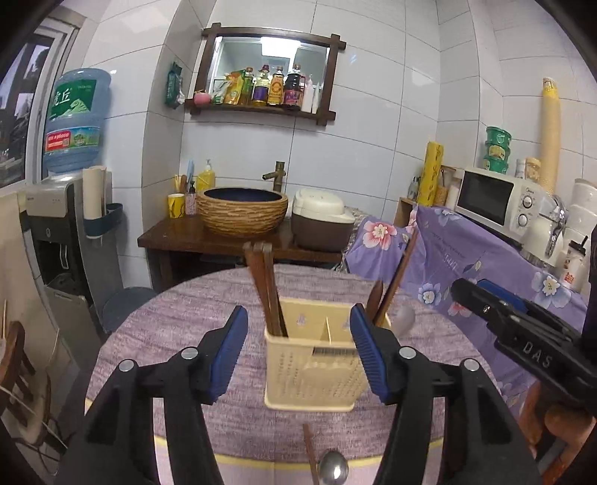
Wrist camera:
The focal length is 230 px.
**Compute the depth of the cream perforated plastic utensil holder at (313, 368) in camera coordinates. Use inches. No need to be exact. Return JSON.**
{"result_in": 9}

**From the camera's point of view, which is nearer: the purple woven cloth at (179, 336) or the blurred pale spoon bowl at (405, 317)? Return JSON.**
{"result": "blurred pale spoon bowl"}

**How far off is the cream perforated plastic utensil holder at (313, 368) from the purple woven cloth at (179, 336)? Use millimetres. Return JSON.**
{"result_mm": 272}

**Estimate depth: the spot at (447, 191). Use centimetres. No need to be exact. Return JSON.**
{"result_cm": 100}

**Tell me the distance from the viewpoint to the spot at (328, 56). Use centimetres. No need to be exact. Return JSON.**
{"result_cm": 88}

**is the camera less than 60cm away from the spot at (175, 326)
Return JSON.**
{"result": true}

